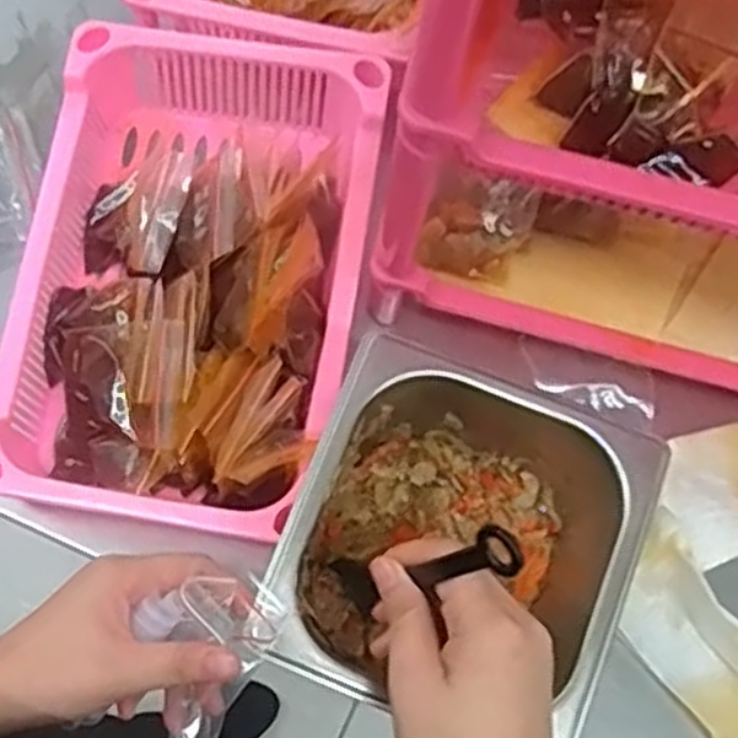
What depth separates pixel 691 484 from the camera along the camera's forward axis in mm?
561

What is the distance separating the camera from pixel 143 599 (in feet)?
1.331

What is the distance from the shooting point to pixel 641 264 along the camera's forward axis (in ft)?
1.986

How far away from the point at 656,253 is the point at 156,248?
0.997 ft

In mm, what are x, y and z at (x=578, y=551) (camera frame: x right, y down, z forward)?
(114, 104, 529)

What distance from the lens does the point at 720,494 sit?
0.564 meters

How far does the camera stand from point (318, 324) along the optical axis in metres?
0.541

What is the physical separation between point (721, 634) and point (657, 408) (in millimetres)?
138

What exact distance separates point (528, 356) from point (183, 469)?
0.759 ft

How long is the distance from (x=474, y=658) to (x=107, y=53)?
0.436 m

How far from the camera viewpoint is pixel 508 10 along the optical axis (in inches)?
19.43

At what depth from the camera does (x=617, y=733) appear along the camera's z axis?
0.529 meters

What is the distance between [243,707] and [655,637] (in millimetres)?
882

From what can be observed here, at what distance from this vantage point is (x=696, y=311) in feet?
1.968

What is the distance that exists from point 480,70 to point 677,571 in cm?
28.8

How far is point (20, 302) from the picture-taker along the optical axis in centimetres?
53.0

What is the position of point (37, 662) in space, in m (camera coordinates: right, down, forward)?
(-0.147, 0.131, 0.384)

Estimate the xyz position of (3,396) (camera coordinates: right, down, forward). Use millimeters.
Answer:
(-211, 16, 510)
